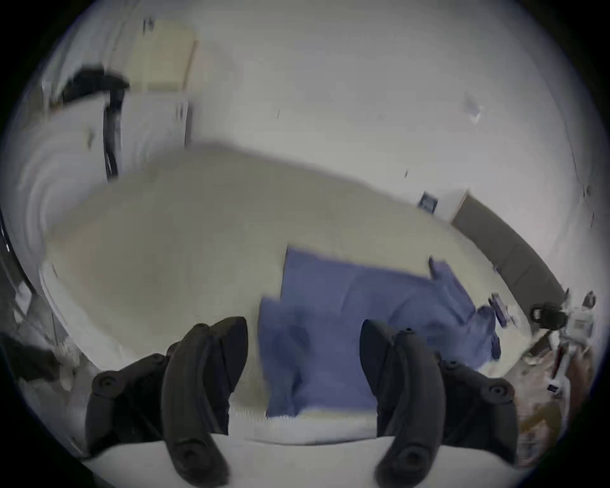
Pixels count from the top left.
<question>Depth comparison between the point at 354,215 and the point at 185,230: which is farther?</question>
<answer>The point at 354,215</answer>
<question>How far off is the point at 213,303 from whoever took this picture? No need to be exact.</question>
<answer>26 centimeters</answer>
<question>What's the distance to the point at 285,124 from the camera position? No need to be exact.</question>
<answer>98 centimeters</answer>
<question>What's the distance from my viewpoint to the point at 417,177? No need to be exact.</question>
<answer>111 centimeters</answer>
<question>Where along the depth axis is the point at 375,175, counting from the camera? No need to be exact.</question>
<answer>114 centimeters</answer>
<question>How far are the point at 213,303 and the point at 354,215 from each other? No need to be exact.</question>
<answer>55 centimeters</answer>
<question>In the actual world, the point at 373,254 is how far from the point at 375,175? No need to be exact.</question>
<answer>89 centimeters</answer>
